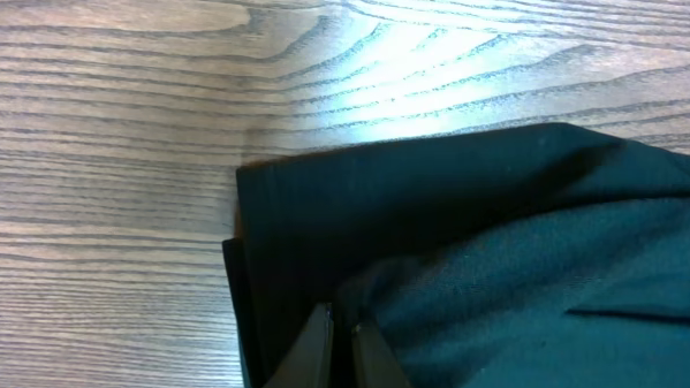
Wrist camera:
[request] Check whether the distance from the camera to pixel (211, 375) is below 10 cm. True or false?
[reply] False
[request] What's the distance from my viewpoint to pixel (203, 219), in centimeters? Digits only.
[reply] 21.1
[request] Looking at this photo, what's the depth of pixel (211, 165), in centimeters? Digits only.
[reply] 20.4
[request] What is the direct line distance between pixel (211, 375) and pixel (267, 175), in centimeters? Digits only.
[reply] 13.7
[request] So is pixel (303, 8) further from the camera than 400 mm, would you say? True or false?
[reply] False
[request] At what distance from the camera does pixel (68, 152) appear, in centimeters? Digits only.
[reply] 19.6
